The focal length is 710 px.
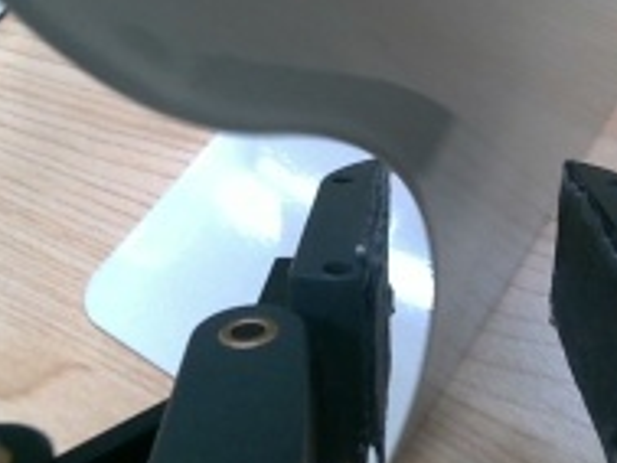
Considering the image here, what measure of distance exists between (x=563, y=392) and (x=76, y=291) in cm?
11.4

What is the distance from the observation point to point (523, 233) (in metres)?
0.15

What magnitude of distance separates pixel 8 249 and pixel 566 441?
0.462 ft

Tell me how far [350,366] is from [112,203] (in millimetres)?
126

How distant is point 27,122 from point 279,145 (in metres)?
0.08

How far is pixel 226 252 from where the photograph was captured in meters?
0.17

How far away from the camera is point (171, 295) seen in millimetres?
172

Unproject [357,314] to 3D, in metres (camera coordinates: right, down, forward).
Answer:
(0.005, 0.009, 0.075)

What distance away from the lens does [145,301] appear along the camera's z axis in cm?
17.2

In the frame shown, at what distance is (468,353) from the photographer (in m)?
0.15

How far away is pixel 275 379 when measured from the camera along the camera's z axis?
0.212 feet

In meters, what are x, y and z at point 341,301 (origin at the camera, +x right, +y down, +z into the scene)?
(0.004, 0.007, 0.075)

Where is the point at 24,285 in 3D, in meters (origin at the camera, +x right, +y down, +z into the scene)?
(-0.067, 0.013, 0.183)

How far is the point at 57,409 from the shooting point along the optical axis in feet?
0.54

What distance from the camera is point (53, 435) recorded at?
0.16 metres

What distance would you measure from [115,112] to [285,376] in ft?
0.51

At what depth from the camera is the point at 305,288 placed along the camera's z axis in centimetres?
7.5
